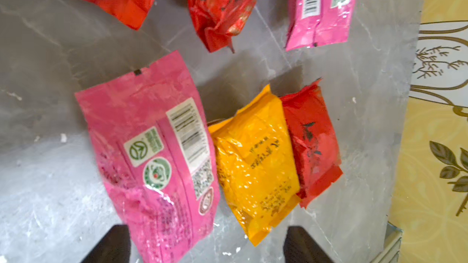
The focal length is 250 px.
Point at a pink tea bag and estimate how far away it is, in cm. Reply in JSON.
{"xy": [152, 144], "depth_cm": 11.6}
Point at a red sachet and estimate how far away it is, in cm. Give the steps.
Position in the image: (317, 154)
Opposite edges: (303, 88), (322, 192)
Apparent size = sqrt((322 - 303)^2 + (192 - 88)^2) = 106 px
Physical size ≈ 9.1 cm
Depth = focal length * physical size / apparent size = 250 * 9.1 / 106 = 21.5 cm
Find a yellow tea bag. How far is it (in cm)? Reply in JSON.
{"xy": [252, 140], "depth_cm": 15.9}
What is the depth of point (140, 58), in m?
0.14
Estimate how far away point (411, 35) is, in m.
0.37
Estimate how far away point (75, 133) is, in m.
0.13
